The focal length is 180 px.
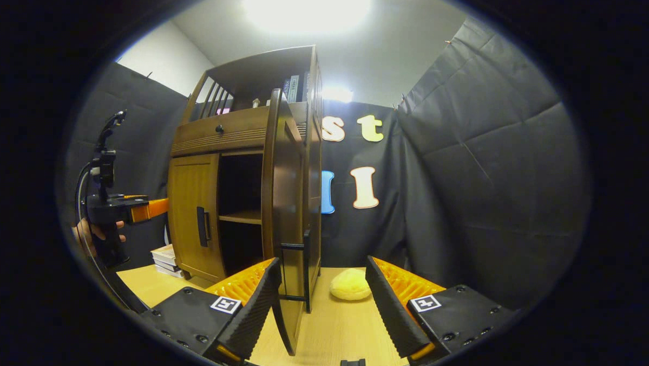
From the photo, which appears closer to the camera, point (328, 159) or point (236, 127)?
point (236, 127)

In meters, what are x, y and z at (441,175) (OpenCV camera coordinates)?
(0.576, -0.046, 0.718)

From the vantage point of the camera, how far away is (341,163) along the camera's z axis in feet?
3.713

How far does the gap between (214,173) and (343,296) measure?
25.47 inches

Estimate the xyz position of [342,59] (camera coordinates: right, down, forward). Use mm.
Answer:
(238, -1854, 1742)

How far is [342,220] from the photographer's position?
1.057m

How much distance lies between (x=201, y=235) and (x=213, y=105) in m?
0.751

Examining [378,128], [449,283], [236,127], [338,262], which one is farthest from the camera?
[378,128]

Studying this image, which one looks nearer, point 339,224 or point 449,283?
point 449,283

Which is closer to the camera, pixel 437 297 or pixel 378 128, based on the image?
pixel 437 297

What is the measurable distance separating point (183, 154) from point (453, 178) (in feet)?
3.698

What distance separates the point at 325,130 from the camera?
116.6 cm

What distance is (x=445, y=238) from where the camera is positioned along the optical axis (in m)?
0.665

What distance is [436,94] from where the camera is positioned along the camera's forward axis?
726 mm

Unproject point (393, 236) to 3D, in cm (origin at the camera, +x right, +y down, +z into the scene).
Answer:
(45.1, 39.3, 101.5)

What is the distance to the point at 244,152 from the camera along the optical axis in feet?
1.531

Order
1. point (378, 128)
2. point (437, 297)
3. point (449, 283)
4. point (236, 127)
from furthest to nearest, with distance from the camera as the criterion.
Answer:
point (378, 128), point (449, 283), point (236, 127), point (437, 297)

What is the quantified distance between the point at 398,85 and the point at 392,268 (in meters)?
2.403

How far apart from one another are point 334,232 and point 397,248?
0.435m

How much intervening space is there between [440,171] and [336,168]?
0.640 metres

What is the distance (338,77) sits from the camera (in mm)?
1912

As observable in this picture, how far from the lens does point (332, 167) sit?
3.686 ft

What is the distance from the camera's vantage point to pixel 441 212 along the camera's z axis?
0.723m
